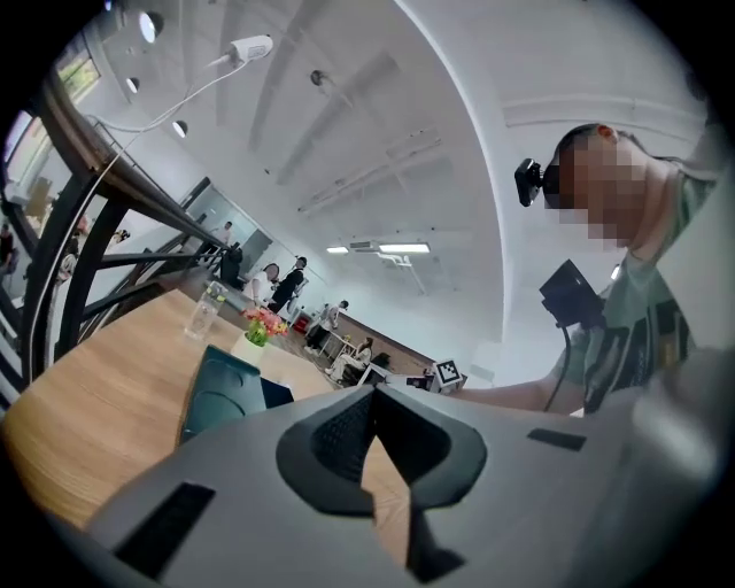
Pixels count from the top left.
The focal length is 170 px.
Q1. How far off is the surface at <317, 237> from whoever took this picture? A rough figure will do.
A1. Around 5.8 metres.

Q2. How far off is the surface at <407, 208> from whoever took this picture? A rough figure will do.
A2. Around 3.0 metres.

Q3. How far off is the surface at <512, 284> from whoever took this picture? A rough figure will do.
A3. Around 2.1 metres.

